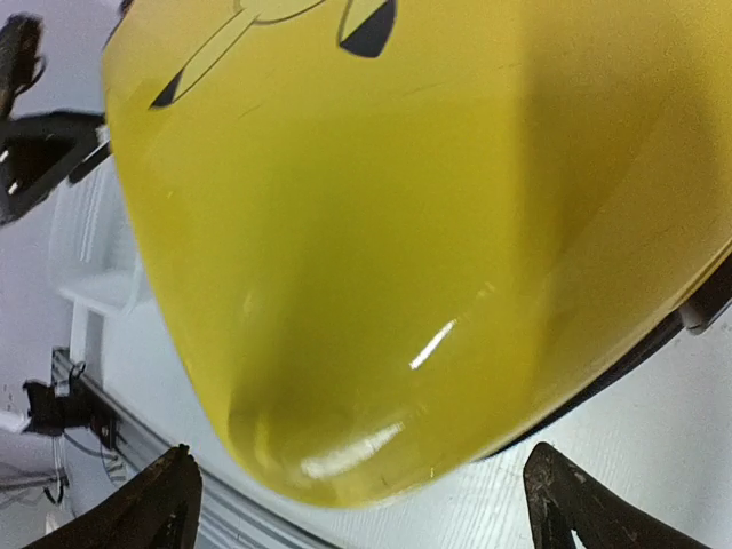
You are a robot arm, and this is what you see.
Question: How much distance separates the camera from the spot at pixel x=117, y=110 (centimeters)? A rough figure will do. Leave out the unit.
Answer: 23

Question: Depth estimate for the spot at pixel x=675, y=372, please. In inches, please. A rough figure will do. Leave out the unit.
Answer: 9

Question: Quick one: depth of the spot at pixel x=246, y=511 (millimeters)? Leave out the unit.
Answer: 385

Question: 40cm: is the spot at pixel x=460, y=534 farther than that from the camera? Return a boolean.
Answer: false

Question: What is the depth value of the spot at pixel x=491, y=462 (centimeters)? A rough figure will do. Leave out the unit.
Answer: 28

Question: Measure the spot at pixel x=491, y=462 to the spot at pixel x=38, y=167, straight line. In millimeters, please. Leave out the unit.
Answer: 384

